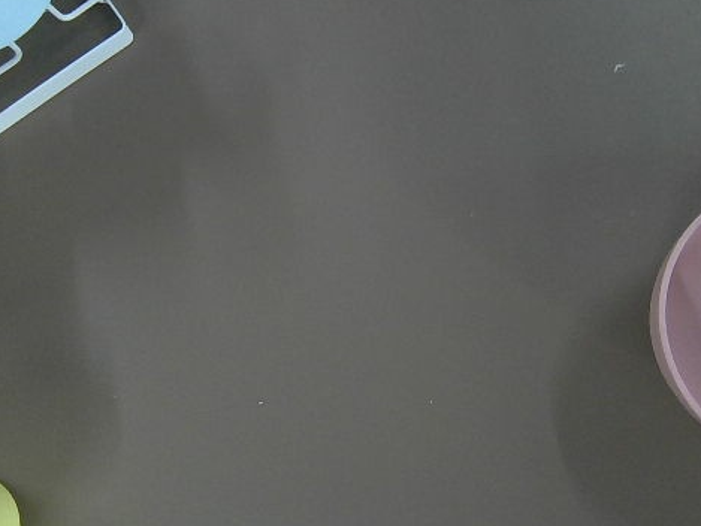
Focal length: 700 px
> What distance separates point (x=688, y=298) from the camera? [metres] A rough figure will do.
0.37 m.
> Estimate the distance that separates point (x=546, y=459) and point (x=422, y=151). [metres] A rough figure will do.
roughly 0.18 m
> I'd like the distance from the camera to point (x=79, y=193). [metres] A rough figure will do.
About 0.39 m from the camera.
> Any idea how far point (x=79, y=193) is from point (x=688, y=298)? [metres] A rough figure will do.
I get 0.34 m.
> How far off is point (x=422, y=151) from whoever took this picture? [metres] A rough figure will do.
It's 0.39 m away.
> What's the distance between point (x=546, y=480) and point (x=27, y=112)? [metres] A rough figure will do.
Somewhere around 0.35 m.
